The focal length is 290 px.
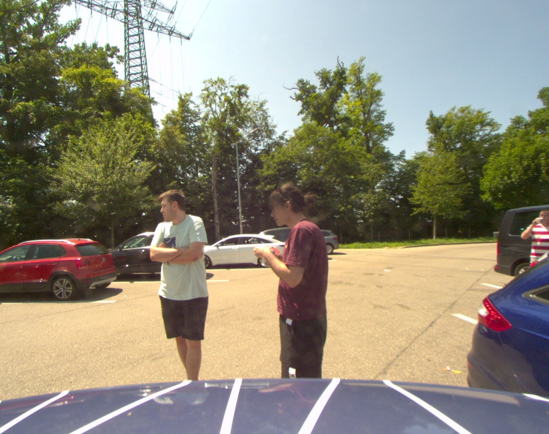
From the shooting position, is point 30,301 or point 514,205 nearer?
point 30,301

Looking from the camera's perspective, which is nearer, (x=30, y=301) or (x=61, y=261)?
(x=61, y=261)

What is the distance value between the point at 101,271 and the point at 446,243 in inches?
997

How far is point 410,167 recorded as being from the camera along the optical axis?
40.2 meters

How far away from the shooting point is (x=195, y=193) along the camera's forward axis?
2413 centimetres

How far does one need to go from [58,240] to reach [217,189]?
1384 centimetres

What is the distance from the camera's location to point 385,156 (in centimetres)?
3669

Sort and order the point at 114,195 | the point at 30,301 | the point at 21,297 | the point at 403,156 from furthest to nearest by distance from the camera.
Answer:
1. the point at 403,156
2. the point at 114,195
3. the point at 30,301
4. the point at 21,297

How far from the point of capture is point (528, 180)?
27073 millimetres

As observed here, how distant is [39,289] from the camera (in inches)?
239

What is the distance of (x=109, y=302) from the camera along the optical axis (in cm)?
660

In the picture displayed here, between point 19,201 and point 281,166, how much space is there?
20.9 meters

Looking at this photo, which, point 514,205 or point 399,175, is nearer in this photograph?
point 514,205

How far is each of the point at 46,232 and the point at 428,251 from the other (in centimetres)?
2557

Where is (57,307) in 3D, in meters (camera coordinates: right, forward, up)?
(-5.11, 6.06, -2.11)

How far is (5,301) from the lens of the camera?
21.9 feet

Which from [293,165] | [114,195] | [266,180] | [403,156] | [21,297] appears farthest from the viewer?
[403,156]

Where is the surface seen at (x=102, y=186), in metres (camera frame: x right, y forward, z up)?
(-9.15, 14.30, 1.62)

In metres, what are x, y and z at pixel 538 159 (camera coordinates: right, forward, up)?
(21.89, 27.86, 4.68)

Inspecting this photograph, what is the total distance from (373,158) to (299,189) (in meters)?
12.6

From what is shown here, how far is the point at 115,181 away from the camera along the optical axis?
14816 mm

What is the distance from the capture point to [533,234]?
613 centimetres

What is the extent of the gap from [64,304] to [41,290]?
661 mm
